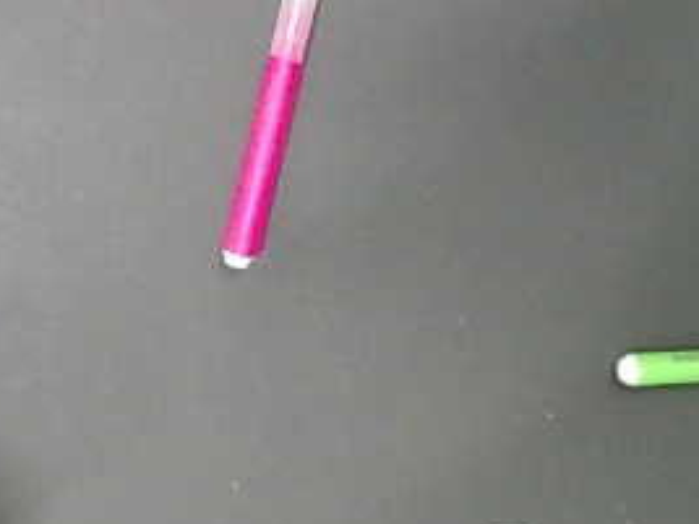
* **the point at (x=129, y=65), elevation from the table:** 0.0cm.
